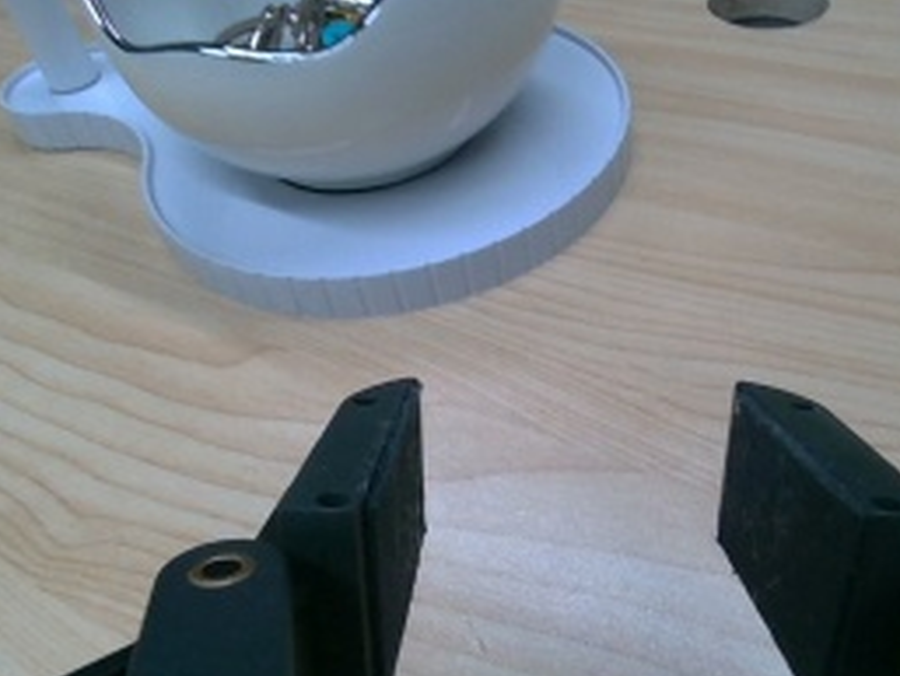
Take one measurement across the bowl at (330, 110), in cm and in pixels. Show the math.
Actual size ≈ 10.3 cm
Edge pixels: (134, 92), (516, 92)
Size in the image = 516 − 134 = 382 px
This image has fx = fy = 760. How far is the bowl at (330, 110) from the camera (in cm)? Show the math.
Depth = focal length × actual size ÷ size in the image = 760 × 10.3 ÷ 382 = 20.5 cm
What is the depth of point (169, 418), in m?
0.21
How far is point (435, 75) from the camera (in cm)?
19.1
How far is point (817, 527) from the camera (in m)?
0.08
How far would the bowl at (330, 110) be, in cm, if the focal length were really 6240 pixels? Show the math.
Depth = focal length × actual size ÷ size in the image = 6240 × 10.3 ÷ 382 = 168.3 cm
